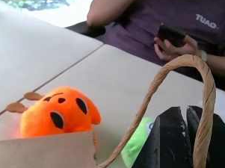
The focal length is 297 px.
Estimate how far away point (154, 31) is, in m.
0.958
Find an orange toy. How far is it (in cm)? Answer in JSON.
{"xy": [60, 111], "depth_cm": 31.5}
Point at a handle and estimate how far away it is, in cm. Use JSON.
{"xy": [207, 109], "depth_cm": 7.3}
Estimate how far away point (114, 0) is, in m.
0.966
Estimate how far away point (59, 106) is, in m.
0.317
